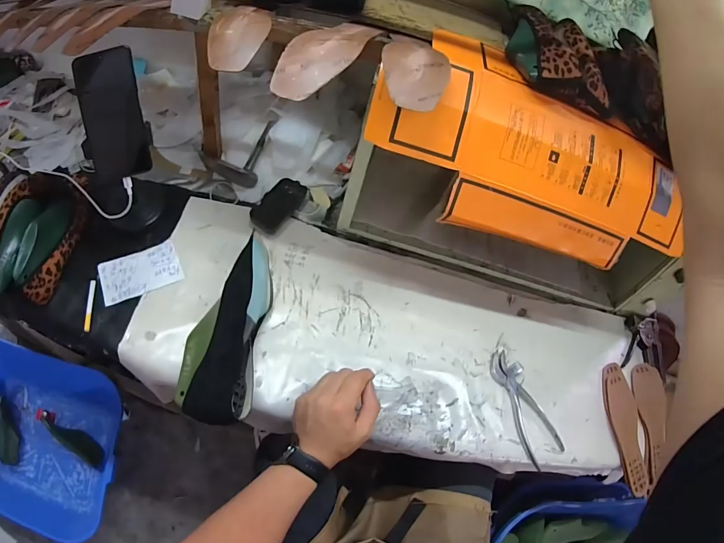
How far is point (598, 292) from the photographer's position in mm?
685

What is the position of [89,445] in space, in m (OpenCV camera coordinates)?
(-0.795, 0.553, 0.923)

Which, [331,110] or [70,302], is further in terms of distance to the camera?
[331,110]

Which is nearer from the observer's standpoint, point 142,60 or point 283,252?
point 283,252

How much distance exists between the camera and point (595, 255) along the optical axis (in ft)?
1.617

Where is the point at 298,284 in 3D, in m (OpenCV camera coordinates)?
(-0.093, 0.020, 0.581)

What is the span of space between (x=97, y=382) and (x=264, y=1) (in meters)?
1.090

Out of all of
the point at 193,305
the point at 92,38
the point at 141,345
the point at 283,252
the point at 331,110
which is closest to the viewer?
the point at 92,38

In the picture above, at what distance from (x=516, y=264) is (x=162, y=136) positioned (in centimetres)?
69.9

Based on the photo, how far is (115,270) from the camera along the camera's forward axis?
523mm

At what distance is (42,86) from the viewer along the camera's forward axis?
67.2 cm

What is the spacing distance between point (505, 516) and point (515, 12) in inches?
36.30

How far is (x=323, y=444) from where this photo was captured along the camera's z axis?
436 mm

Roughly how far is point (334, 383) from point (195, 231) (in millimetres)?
328

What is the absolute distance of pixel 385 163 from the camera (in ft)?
2.148

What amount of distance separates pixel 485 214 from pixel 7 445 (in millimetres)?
1427

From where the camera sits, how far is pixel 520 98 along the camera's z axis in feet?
1.415

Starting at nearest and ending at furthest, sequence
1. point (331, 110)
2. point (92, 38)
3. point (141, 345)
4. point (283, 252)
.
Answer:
point (92, 38)
point (141, 345)
point (283, 252)
point (331, 110)

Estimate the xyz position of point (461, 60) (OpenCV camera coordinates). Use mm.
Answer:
(130, -254, 436)

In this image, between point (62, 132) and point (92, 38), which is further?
point (62, 132)

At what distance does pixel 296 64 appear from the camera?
0.369 m

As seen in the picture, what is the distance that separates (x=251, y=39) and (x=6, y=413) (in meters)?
1.312

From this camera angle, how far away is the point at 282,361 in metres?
0.516
